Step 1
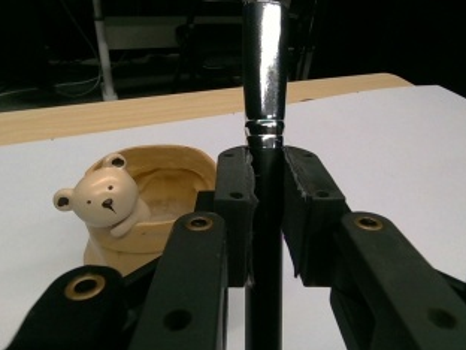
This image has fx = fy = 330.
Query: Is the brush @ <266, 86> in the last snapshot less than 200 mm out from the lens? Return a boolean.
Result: true
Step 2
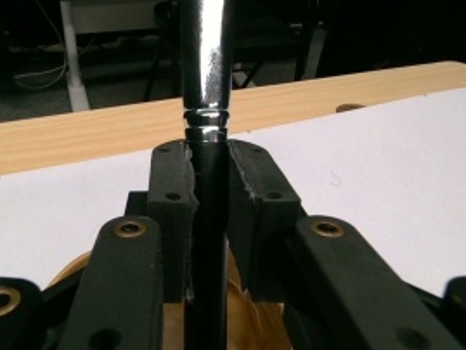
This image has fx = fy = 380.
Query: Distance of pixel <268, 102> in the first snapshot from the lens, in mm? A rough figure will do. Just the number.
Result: 93
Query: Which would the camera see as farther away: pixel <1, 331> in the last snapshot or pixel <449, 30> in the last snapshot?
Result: pixel <449, 30> in the last snapshot
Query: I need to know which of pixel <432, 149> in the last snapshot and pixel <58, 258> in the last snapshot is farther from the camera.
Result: pixel <432, 149> in the last snapshot
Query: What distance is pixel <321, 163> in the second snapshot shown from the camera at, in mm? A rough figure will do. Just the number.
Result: 299
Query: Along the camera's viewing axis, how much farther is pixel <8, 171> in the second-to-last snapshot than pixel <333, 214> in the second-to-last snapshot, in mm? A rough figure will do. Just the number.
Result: 202
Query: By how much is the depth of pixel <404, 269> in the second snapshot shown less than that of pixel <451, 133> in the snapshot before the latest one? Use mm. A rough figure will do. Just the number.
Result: 182
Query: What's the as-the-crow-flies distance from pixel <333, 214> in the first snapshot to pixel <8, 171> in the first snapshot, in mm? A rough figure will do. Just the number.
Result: 294
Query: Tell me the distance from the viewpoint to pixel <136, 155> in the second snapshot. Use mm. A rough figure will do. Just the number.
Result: 271
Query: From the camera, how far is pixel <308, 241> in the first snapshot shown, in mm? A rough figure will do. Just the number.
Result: 77
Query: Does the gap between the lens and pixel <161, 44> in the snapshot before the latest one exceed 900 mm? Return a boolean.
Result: true
